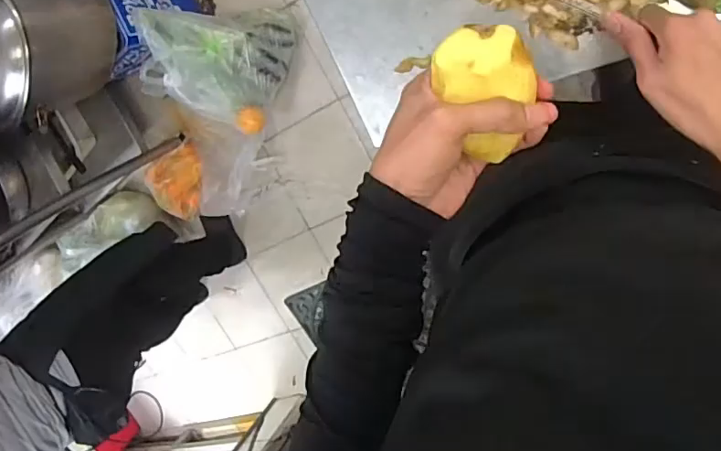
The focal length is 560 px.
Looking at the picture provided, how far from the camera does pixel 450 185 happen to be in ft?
1.247

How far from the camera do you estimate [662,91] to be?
13.42 inches

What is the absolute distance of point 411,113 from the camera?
1.182ft

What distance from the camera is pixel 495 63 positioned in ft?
1.112

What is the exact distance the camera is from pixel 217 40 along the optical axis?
1.331 metres

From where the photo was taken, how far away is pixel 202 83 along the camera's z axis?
4.554 ft

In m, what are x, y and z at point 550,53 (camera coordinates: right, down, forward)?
(0.168, -0.160, 0.475)

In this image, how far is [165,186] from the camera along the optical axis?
5.902ft

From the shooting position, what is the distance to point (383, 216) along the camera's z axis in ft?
1.180

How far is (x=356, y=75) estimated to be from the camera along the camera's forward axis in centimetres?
56.0
